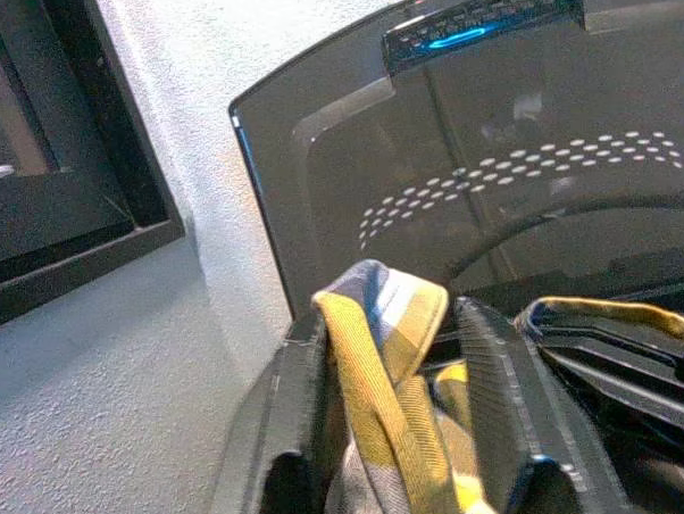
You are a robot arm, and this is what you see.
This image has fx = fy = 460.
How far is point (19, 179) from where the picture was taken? approximately 40.2 centimeters
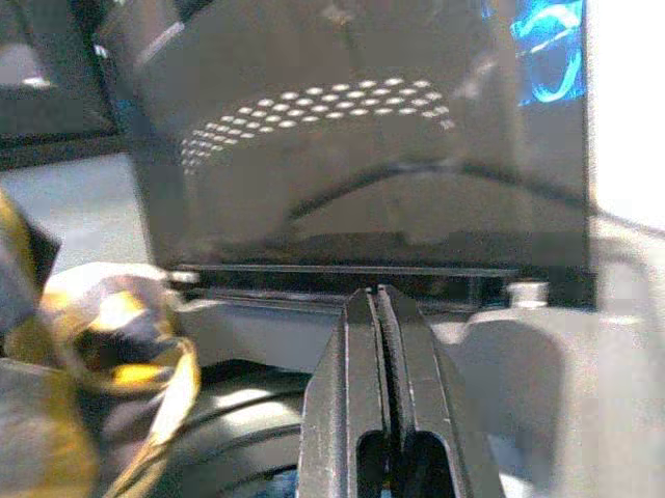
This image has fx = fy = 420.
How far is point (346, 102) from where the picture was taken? approximately 30.6 centimeters
